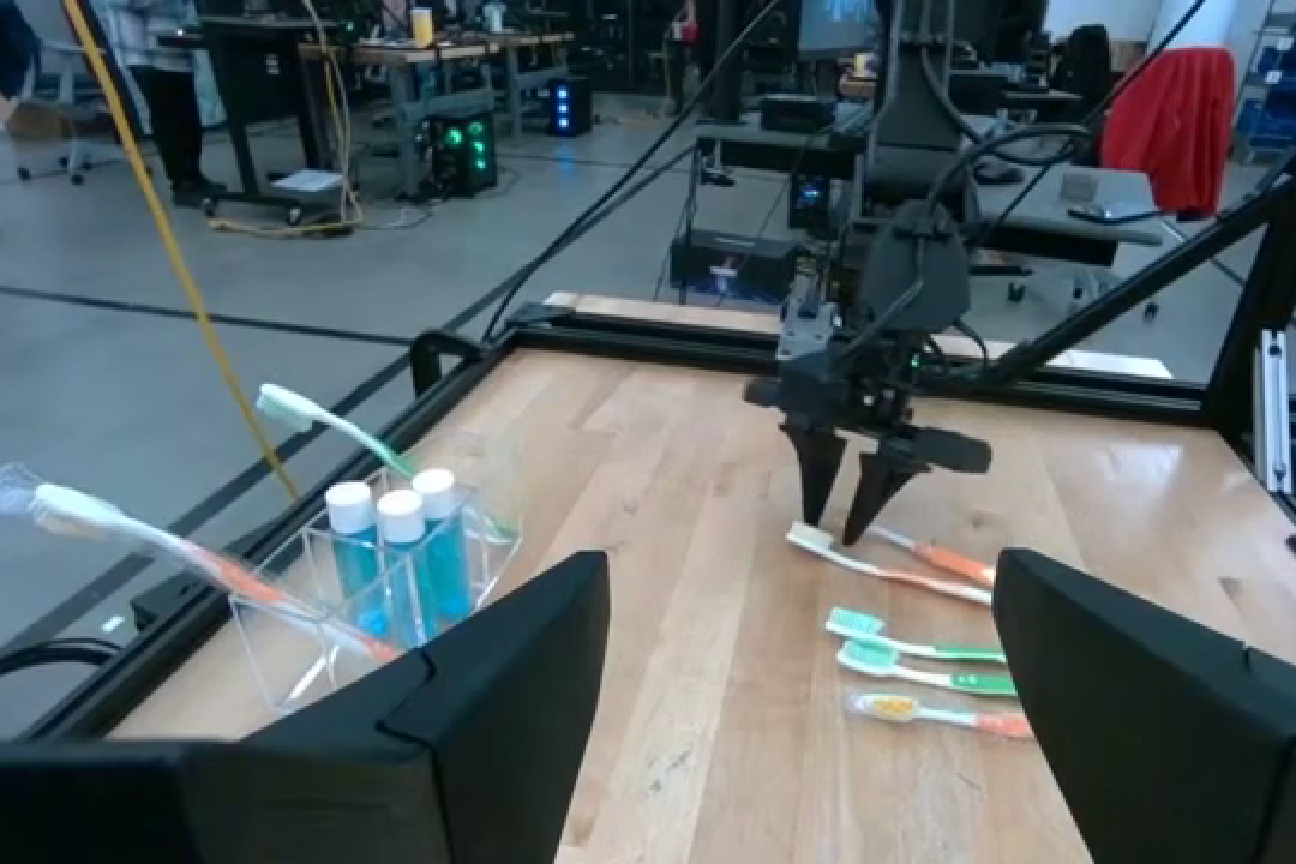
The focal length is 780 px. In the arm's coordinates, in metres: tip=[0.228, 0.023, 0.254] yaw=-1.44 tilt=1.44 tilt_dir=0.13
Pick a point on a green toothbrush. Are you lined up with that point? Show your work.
Green toothbrush: pixel (855, 625)
Where the gripper would land, going straight down: below the image
Gap right in the image ≈ 0.080 m
Gap up in the image ≈ 0.284 m
Image right, in the arm's axes = (cos(yaw), sin(yaw)) = (cos(-1.44), sin(-1.44)) = (0.130, -0.991)
Image up, in the arm's axes = (-sin(yaw), cos(yaw)) = (0.991, 0.130)
Move = gap right × image right + gap up × image up = 0.080 × (0.130, -0.991) + 0.284 × (0.991, 0.130) = (0.292, -0.042) m
Target = tip + move = (0.228, 0.023) + (0.292, -0.042) = (0.520, -0.019) m
Length of the move = √(0.292² + (-0.042)²) = 0.295 m
Lined up (within 0.02 m)? 0.295 ≥ 0.02, so no
